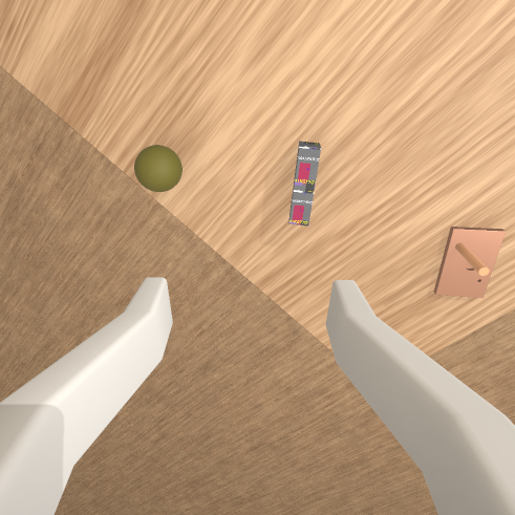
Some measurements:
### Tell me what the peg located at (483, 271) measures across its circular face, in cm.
1 cm.

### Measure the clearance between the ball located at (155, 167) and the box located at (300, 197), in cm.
14 cm.

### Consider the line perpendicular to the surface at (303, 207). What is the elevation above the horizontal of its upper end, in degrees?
90°.

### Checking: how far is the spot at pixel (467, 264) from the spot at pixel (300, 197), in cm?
24 cm.

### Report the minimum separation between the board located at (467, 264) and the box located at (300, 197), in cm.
17 cm.

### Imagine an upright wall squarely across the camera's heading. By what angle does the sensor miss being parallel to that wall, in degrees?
61°.

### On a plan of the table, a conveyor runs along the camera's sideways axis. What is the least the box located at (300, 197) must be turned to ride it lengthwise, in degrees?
85°.

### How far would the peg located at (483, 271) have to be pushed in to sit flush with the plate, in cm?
6 cm.

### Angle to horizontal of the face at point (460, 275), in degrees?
0°.

